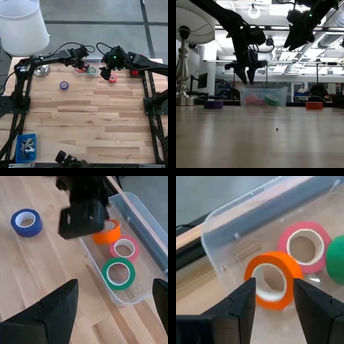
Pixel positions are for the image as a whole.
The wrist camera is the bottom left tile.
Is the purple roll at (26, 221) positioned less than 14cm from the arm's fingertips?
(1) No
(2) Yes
1
